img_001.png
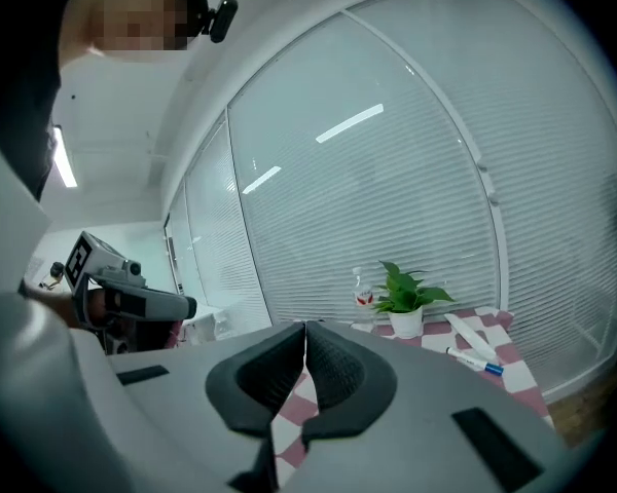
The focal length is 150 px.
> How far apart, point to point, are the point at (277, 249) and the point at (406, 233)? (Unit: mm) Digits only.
604
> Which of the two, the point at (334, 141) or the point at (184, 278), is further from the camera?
point at (184, 278)
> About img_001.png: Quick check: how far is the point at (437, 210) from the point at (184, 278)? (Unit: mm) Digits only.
2798
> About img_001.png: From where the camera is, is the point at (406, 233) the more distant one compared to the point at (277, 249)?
No
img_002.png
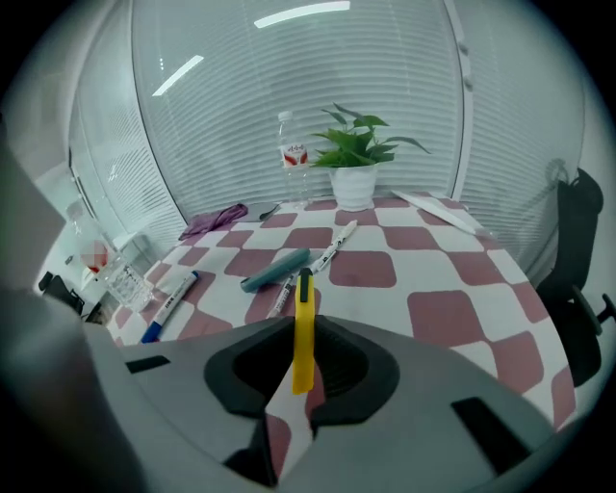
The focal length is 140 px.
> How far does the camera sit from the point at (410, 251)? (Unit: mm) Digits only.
187
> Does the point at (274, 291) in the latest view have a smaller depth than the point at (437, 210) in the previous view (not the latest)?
Yes
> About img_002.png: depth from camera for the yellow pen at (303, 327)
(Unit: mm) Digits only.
102
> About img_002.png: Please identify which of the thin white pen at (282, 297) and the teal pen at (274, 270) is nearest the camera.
thin white pen
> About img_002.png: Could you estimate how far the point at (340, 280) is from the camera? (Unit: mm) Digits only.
175
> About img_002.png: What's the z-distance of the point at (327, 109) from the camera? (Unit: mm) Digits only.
290
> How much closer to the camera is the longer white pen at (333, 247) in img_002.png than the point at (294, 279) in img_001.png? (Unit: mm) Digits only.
558
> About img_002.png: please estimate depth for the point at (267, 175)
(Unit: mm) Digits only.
425
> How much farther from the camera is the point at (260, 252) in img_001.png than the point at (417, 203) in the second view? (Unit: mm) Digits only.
603
